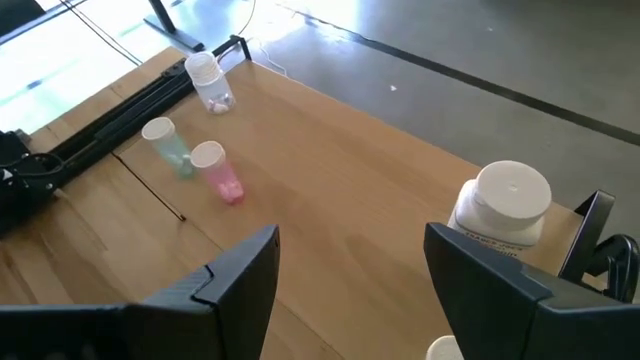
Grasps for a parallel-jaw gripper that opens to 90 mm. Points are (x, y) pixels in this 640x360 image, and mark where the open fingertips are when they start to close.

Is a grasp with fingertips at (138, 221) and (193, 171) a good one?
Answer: No

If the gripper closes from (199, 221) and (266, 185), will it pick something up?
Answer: No

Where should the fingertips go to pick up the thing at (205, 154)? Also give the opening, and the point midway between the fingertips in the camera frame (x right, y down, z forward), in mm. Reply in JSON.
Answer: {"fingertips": [[194, 190], [244, 161]], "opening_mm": 48, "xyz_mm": [-90, -4, 275]}

